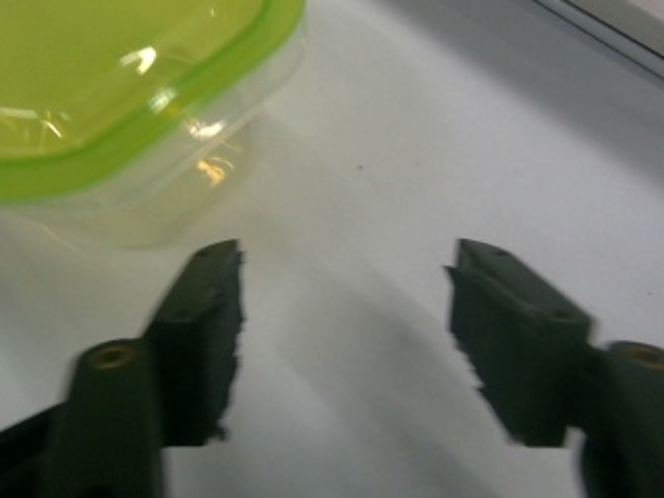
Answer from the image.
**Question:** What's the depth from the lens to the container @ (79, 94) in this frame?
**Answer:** The container @ (79, 94) lies at roughly 0.146 m from the camera.

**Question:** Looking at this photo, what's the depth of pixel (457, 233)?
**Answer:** The range from the camera to pixel (457, 233) is 0.139 m.

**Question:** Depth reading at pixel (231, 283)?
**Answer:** As far as I can tell, pixel (231, 283) is 0.085 m from the camera.

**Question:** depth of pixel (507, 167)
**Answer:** From the lens, pixel (507, 167) is about 0.148 m away.

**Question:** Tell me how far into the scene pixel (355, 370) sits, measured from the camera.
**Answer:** The depth of pixel (355, 370) is 0.123 m.

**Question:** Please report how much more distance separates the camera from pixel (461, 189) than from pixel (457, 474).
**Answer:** The extra depth of pixel (461, 189) over pixel (457, 474) is 0.030 m.

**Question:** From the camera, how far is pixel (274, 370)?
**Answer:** The camera sees pixel (274, 370) at a depth of 0.122 m.

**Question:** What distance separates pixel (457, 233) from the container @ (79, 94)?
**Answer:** Measured point to point, pixel (457, 233) and the container @ (79, 94) are 0.132 m apart.

